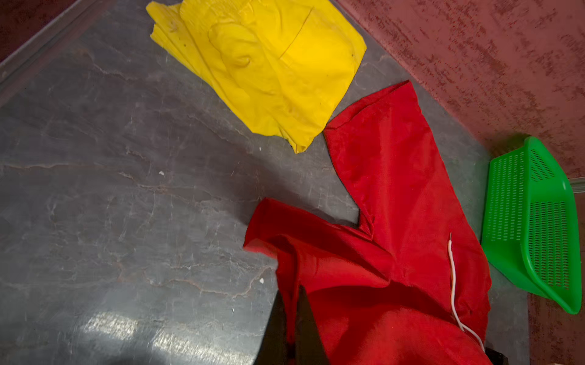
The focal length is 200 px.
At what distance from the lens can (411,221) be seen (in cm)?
41.7

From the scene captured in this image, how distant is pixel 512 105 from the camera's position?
52.9cm

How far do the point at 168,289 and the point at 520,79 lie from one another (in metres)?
0.80

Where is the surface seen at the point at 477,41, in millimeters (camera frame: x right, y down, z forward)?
(412, -288, 451)

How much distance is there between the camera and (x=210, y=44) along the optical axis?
29.6cm

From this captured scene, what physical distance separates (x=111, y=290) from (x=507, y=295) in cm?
85.2

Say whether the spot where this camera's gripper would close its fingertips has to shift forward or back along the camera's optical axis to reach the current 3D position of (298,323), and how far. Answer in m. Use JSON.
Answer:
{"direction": "back", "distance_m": 0.023}

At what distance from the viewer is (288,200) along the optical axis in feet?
1.08

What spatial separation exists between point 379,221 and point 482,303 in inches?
13.10

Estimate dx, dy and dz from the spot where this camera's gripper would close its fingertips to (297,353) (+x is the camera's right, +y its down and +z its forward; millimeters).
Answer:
(3, -2, -32)

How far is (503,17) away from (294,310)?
0.64m

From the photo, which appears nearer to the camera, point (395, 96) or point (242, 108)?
point (242, 108)

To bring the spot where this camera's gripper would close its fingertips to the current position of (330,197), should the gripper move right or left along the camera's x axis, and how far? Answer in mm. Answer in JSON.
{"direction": "right", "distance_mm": 72}

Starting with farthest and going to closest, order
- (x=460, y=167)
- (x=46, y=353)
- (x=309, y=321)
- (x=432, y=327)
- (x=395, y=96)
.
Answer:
(x=460, y=167), (x=395, y=96), (x=432, y=327), (x=46, y=353), (x=309, y=321)

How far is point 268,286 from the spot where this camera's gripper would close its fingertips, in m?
0.22

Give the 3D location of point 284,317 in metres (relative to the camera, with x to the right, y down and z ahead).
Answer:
(-0.002, 0.046, 0.074)

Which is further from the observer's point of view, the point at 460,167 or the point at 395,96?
the point at 460,167

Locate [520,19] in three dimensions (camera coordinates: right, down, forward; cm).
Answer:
(44.6, -29.4, 39.8)

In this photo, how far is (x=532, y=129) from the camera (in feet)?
1.84

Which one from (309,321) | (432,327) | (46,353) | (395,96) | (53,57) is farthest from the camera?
(395,96)

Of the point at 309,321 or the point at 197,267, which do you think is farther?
the point at 197,267

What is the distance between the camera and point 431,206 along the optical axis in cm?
45.3

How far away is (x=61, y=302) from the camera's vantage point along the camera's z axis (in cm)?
20.5

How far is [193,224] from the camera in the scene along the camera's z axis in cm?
26.7

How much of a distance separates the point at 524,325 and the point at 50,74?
1072 mm

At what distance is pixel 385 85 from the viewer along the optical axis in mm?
488

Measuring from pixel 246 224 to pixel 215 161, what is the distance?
0.09m
